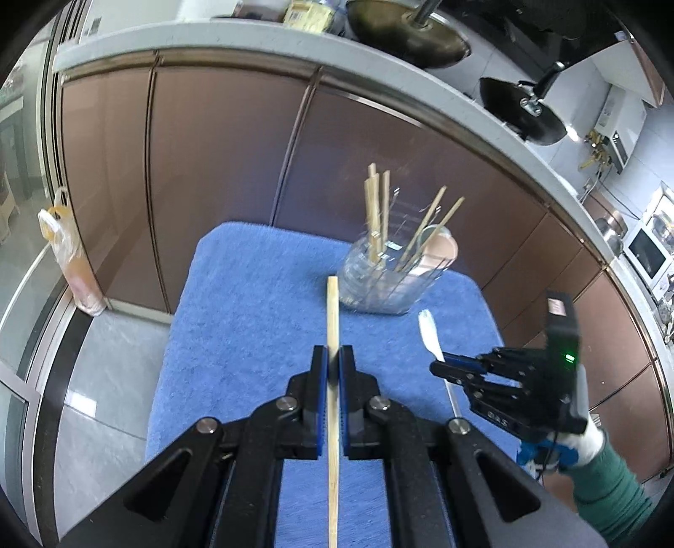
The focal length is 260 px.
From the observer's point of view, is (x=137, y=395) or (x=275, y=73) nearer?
(x=275, y=73)

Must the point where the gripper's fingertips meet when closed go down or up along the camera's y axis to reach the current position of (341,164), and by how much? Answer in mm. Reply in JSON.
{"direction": "up", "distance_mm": 225}

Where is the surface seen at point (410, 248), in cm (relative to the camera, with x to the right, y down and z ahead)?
(11.1, -5.1, 35.9)

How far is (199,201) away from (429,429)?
0.479 m

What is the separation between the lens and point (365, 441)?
0.067m

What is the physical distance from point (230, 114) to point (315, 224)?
25.1cm

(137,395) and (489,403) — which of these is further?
(137,395)

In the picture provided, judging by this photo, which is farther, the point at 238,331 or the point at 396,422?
the point at 238,331

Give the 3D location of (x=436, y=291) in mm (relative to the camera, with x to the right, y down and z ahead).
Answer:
(206, 16, 492)

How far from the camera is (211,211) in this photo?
429mm

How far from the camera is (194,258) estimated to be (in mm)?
359

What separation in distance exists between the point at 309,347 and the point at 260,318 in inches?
2.93

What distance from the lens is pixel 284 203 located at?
433 millimetres

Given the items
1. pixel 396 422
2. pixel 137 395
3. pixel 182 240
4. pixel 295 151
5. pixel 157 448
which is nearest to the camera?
pixel 396 422

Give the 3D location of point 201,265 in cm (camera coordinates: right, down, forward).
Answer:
(-19.5, -2.7, 34.8)

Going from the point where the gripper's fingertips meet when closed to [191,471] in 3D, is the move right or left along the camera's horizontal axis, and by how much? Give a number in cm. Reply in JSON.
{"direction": "left", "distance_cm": 3.7}

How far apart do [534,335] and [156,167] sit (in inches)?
56.35

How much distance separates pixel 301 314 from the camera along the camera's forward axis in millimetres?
355

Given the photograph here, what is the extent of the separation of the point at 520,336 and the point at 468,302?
2.201ft

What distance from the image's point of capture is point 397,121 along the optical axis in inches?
12.89

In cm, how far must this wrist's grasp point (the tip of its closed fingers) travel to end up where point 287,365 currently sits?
18.6

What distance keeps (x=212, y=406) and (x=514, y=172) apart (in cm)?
61.0

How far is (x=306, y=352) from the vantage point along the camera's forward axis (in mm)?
319

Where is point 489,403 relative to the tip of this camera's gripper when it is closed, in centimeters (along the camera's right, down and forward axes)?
(13.5, 6.8, 4.6)

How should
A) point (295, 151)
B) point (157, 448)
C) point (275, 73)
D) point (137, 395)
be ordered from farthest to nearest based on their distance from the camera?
point (137, 395) → point (295, 151) → point (275, 73) → point (157, 448)

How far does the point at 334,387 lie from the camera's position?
0.382 ft

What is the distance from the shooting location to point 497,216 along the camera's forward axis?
0.460 metres
